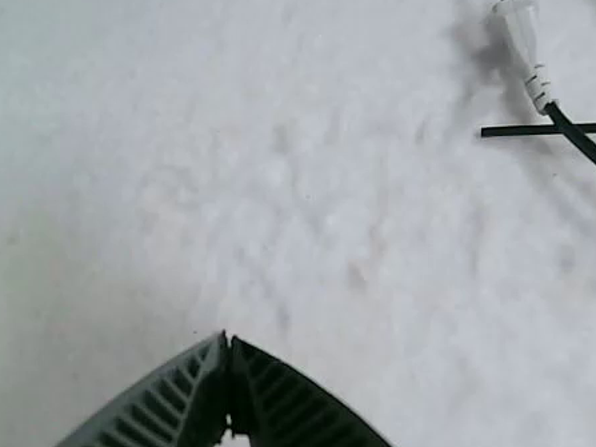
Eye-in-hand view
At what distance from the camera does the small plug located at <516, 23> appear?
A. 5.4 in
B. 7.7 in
B.

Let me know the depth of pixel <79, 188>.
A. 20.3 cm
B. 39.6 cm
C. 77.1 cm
A.

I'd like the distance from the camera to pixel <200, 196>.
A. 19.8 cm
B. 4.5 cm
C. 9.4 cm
A.

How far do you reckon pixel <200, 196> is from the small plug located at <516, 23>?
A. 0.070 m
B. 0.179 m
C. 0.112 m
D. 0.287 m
C.

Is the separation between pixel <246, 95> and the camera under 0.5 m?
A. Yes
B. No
A.

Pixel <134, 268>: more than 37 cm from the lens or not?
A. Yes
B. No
B.

